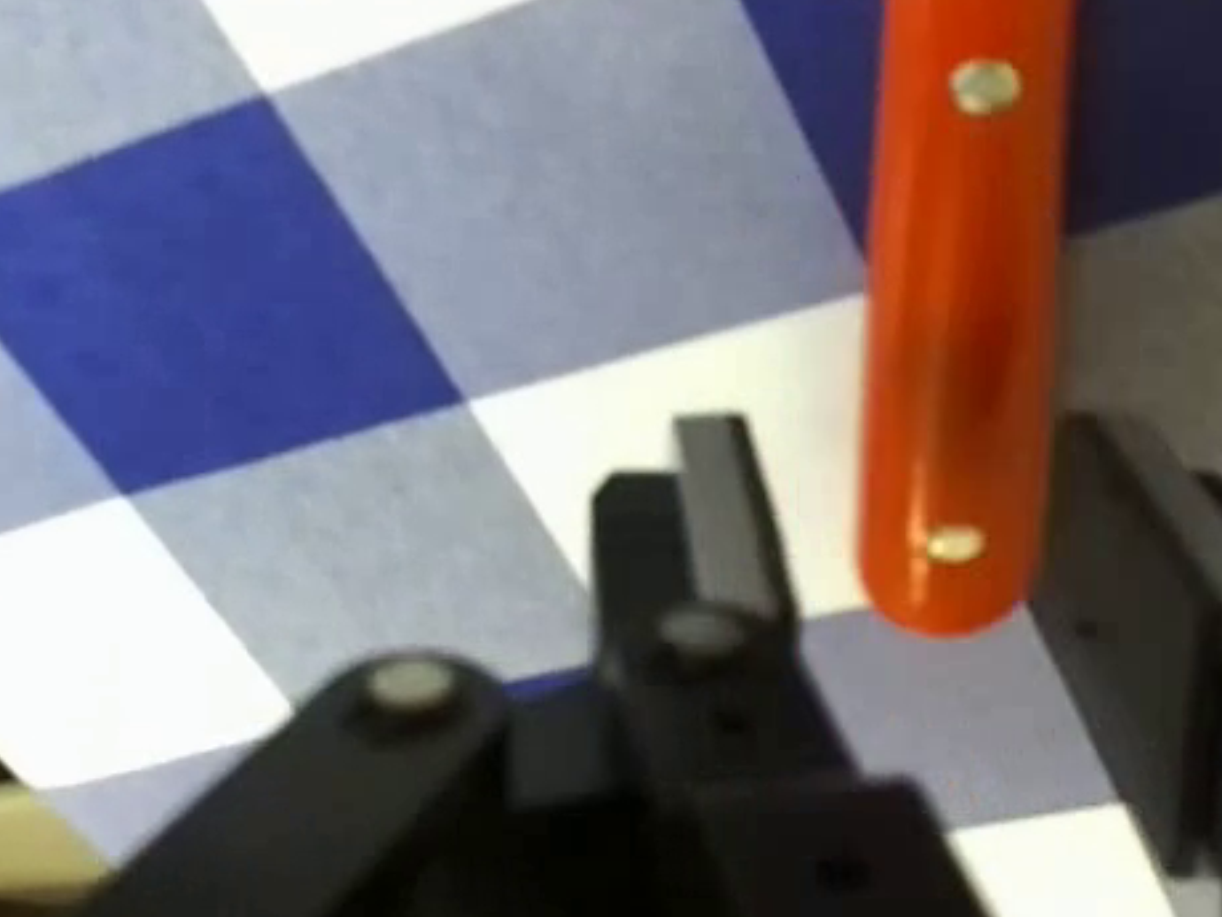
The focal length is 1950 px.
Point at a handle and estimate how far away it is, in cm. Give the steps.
Location: (962, 235)
Edges: (870, 230), (1059, 240)
Apparent size = √((1059 - 870)² + (240 - 230)²) = 189 px
True size ≈ 1.6 cm
Distance from the camera = focal length × true size / apparent size = 1950 × 1.6 / 189 = 16.5 cm
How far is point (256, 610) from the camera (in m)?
0.232
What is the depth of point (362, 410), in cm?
20.9
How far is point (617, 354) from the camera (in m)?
0.200
